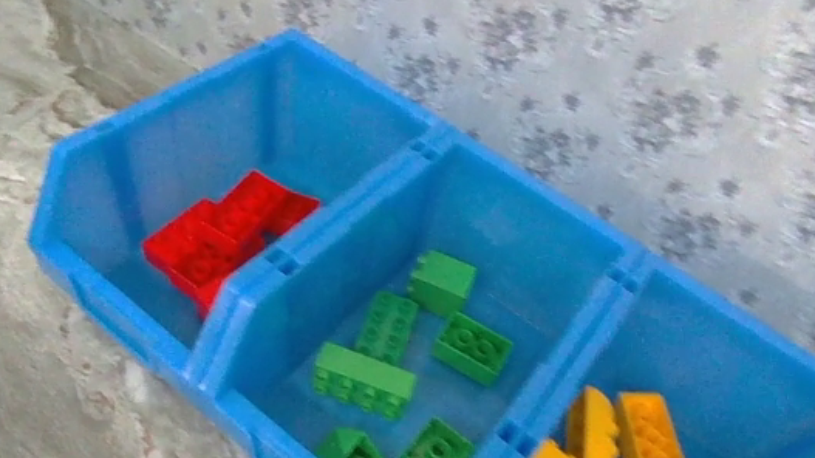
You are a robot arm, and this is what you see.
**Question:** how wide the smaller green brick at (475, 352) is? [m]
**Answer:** 0.047 metres.

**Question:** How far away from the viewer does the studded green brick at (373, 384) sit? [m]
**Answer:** 0.385 metres.

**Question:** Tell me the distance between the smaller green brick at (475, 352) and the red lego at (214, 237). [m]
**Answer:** 0.199 metres.

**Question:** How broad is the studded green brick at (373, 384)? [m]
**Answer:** 0.032 metres.

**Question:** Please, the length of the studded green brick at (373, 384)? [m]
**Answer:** 0.064 metres.

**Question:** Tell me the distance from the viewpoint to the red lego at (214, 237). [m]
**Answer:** 0.423 metres.

